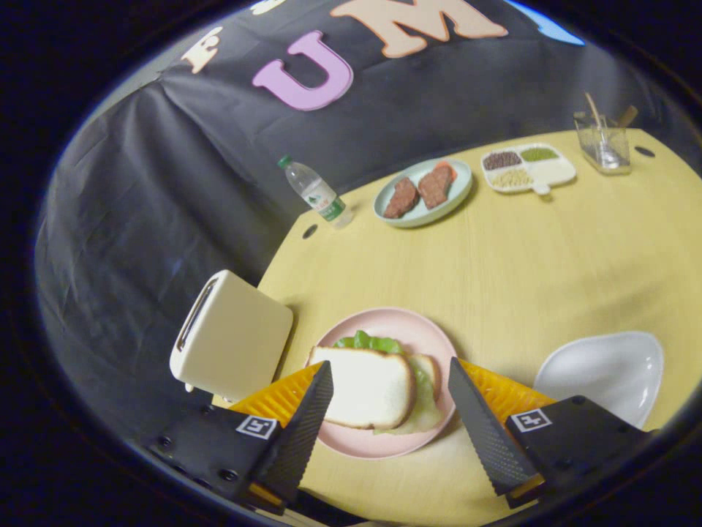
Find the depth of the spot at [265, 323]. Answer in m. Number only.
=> 0.378
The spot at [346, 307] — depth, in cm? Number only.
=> 37.6
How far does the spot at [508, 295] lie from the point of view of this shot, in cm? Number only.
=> 21.7
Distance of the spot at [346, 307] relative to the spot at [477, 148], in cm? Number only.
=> 49.7
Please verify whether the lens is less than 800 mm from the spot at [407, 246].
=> Yes.
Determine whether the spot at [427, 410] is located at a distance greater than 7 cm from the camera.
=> Yes.
